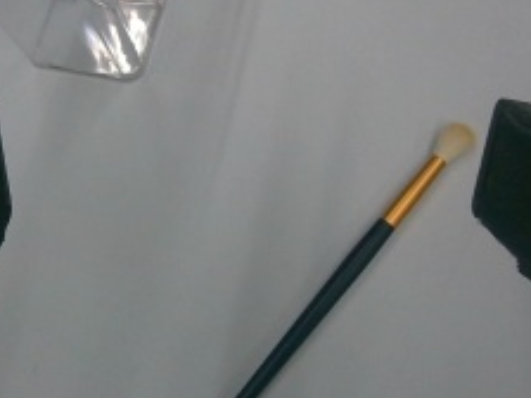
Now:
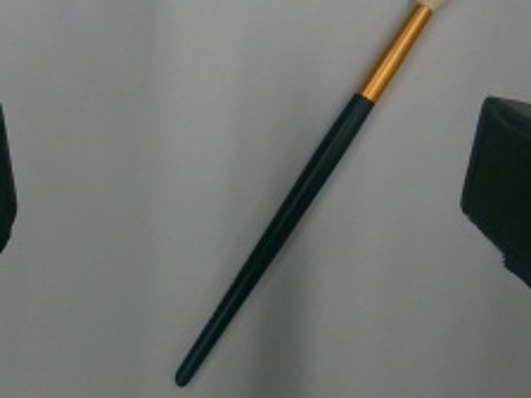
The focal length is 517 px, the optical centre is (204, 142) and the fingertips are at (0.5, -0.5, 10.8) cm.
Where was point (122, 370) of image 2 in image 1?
out of view
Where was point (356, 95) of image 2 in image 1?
[380, 220]
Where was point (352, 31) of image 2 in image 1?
[379, 169]
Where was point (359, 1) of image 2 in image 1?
[387, 147]
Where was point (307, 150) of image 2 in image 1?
[335, 259]
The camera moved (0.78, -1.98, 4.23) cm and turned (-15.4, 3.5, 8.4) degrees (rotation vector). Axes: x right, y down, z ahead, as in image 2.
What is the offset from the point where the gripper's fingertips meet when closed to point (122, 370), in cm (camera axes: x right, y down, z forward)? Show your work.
Match in image 1: out of view, so can't triangulate
Estimated depth ≈ 17.5 cm
Right of the camera = (x - centre x) * depth / focal length = (122 - 204) * 17.5 / 517 = -2.8 cm
Down from the camera = (y - centre y) * depth / focal length = (370 - 142) * 17.5 / 517 = 7.7 cm
Offset = (right, down, depth) - fingertips = (-2.8, 7.7, 17.5) - (0.5, -0.5, 10.8) = (-3.3, 8.2, 6.7) cm
Would closing now pinch that exact spot? no
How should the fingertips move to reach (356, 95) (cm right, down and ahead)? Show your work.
Match in image 1: (380, 220)
Lens distortion: small
Without the rotation = (380, 220) rotated by (15.4, -3.5, -8.4) degrees = (345, 57)
Parallax in y = 57 - 95 = -38 px
Pixels from centre = 57 - 142 = -85 px
Depth = (focal length * move down - pixels from centre * move ahead) / parallax = (517 * (-1.98) - (-85) * 4.23) / (-38) = (-1023.66 - (-359.55)) / (-38) = -664.11 / (-38) = 17.5 cm
Right of the camera = (x - centre x) * depth / focal length = (356 - 204) * 17.5 / 517 = 5.1 cm
Down from the camera = (y - centre y) * depth / focal length = (95 - 142) * 17.5 / 517 = -1.6 cm
Offset = (right, down, depth) - fingertips = (5.1, -1.6, 17.5) - (0.5, -0.5, 10.8) = (4.6, -1.1, 6.7) cm
Would closing now pinch that exact spot? no
